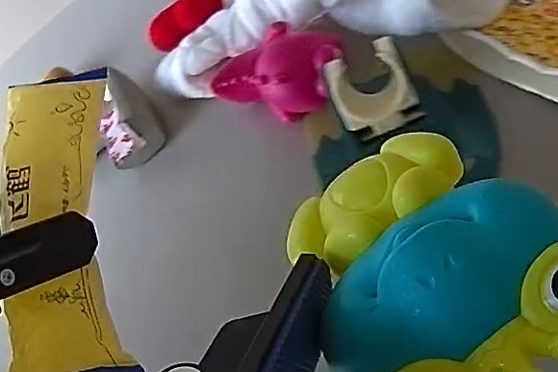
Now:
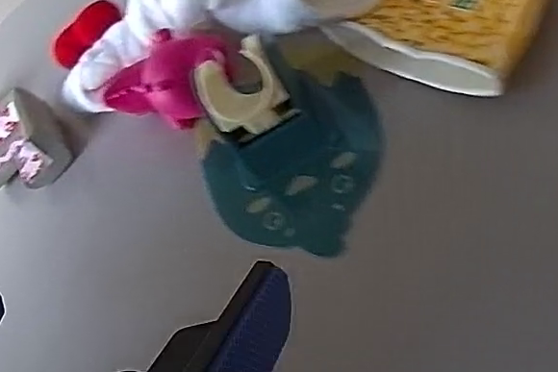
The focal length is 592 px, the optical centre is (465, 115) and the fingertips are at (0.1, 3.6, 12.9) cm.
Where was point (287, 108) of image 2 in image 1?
[413, 111]
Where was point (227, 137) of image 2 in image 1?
[349, 135]
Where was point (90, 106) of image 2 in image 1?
[191, 91]
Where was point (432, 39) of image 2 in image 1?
[557, 56]
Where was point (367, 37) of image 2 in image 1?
[491, 47]
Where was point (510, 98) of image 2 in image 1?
out of view
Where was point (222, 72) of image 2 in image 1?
[345, 70]
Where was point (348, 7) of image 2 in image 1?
[469, 16]
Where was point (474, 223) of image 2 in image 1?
out of view
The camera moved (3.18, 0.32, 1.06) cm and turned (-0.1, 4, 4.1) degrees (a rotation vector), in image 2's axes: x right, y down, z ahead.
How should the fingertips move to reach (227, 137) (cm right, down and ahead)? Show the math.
Match in image 1: (349, 135)
Lens distortion: too large to triangulate
Estimated depth ≈ 21.1 cm
Right of the camera ≈ -9.0 cm
Down from the camera ≈ 0.8 cm
Offset = (right, down, depth) − fingertips = (-9.0, 0.8, 21.1) − (0.1, 3.6, 12.9) = (-9.1, -2.8, 8.2) cm
Between the fingers? no
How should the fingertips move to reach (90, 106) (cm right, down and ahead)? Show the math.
Match in image 1: (191, 91)
Lens distortion: too large to triangulate
Estimated depth ≈ 26.0 cm
Right of the camera ≈ -19.3 cm
Down from the camera ≈ -0.5 cm
Offset = (right, down, depth) − fingertips = (-19.3, -0.5, 26.0) − (0.1, 3.6, 12.9) = (-19.4, -4.1, 13.1) cm
Between the fingers? no
